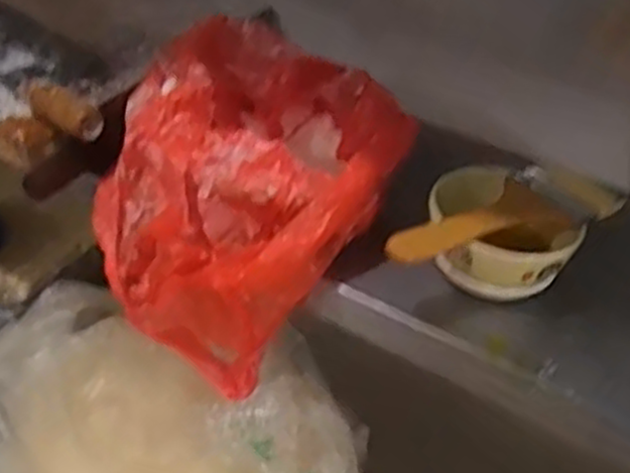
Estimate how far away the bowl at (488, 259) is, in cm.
60.9
